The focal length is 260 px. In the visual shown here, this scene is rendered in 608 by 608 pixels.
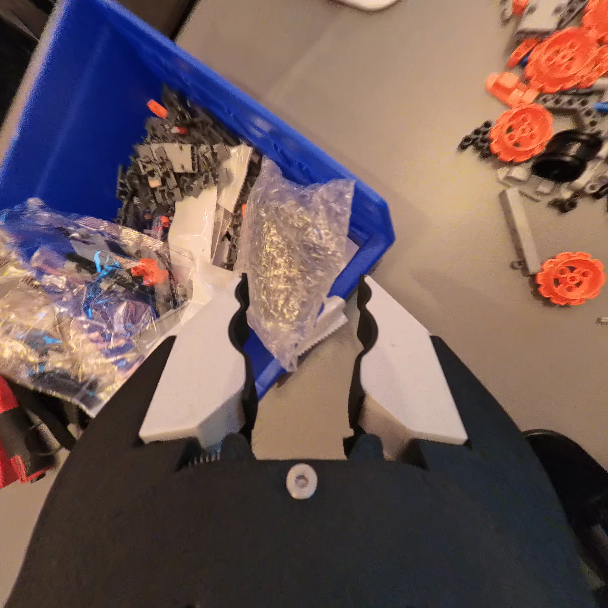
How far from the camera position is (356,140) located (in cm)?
23.5

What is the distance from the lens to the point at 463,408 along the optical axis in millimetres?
66

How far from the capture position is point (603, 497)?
0.20m

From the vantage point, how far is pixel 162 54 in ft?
0.61

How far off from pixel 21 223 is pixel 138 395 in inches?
10.68

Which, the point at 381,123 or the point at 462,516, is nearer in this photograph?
the point at 462,516

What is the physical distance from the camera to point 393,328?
0.09 metres

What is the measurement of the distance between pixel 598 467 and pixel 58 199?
0.54m

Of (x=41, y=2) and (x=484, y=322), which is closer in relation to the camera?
(x=484, y=322)

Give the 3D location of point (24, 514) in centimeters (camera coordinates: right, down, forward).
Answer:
(-41.4, 31.2, 37.8)

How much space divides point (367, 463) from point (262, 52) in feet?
1.15

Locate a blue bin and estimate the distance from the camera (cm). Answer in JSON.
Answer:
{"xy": [98, 98], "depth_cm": 23.1}

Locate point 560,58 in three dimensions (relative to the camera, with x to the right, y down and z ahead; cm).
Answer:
(18.4, -17.6, 18.3)

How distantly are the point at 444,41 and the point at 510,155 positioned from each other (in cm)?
11.2

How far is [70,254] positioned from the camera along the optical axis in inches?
8.42

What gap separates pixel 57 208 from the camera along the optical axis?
0.860 feet

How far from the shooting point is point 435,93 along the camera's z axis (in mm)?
215
